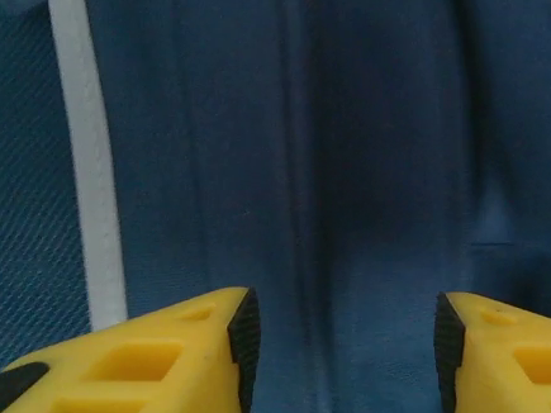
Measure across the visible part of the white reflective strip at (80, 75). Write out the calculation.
True size ~ 1.2 cm
Edge pixels: (61, 78), (97, 74)
Size in the image = sqrt((97 - 61)**2 + (78 - 74)**2) = 36 px
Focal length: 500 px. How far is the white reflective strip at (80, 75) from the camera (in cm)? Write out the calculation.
Distance from the camera = focal length * true size / size in the image = 500 * 1.2 / 36 = 16.7 cm
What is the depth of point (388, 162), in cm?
17.3
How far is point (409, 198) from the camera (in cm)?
17.2
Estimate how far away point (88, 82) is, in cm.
16.5
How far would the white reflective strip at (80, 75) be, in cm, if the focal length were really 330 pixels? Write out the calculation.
Distance from the camera = focal length * true size / size in the image = 330 * 1.2 / 36 = 11.0 cm
